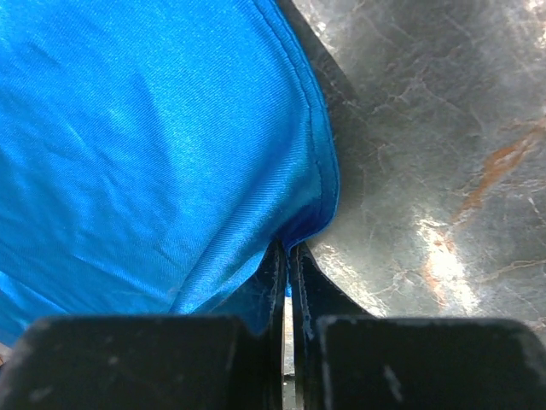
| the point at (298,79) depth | 0.103 meters. |
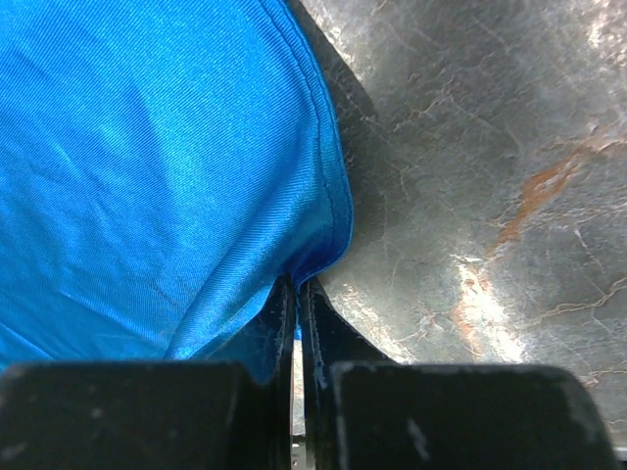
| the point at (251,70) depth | 0.107 meters. |
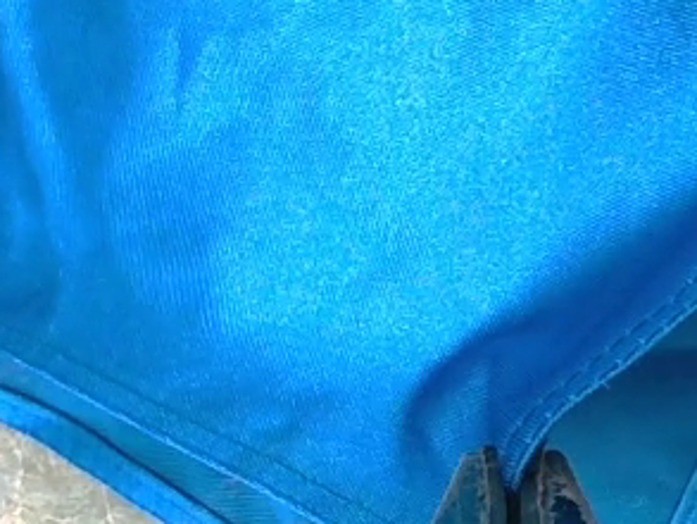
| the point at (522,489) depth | 0.124 meters. |
